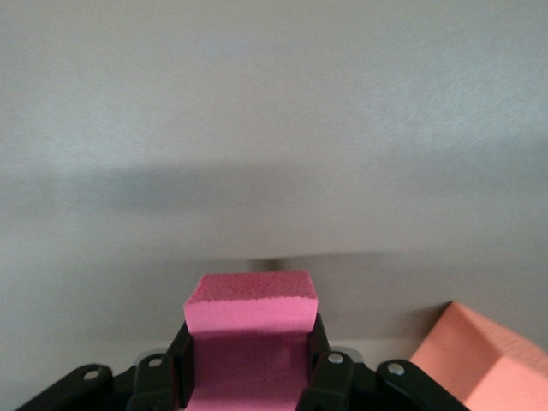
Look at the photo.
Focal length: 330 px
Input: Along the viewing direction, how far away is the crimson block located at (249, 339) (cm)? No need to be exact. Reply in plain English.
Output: Along the camera's viewing axis, the crimson block located at (249, 339) is 13 cm out.
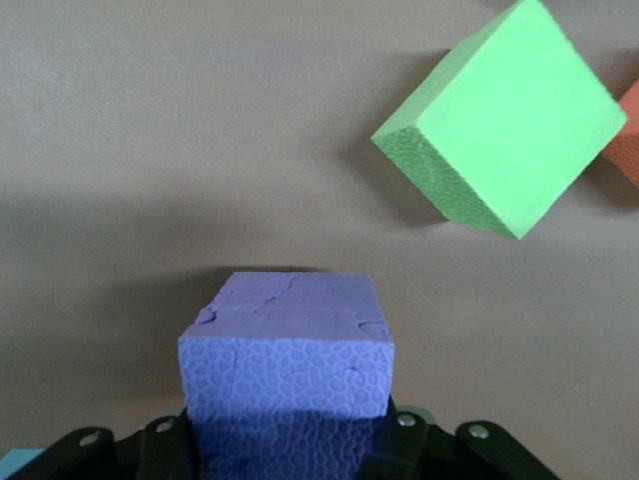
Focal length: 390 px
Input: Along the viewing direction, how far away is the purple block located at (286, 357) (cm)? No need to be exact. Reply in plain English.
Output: Along the camera's viewing axis, the purple block located at (286, 357) is 10 cm out.
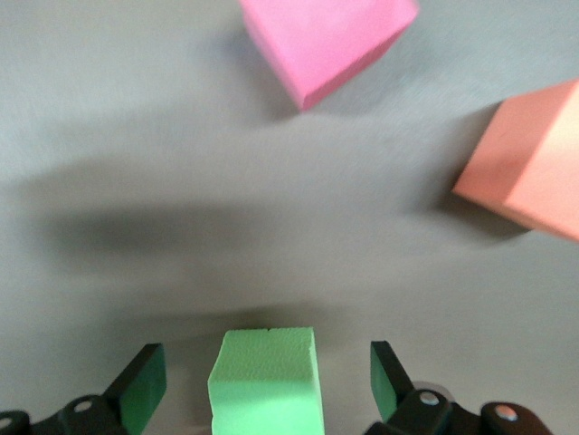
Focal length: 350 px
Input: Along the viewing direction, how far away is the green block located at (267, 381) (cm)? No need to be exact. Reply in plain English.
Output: Along the camera's viewing axis, the green block located at (267, 381) is 17 cm out.
